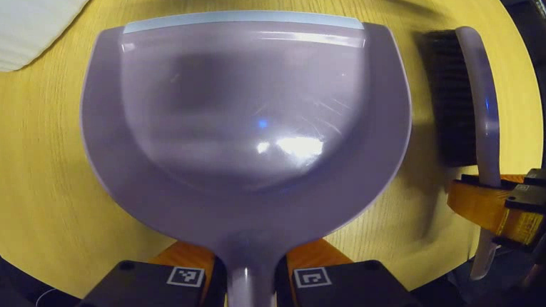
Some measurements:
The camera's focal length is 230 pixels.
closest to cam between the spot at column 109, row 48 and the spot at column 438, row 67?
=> spot at column 109, row 48
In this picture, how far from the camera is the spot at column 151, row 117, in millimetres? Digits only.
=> 138
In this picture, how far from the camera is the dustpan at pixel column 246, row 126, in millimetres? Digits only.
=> 148
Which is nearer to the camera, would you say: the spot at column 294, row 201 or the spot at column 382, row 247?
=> spot at column 294, row 201
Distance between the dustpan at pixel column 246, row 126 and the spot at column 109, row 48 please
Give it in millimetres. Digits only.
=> 121
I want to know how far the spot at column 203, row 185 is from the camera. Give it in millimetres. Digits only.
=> 143
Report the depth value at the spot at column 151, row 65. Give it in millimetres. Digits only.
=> 132
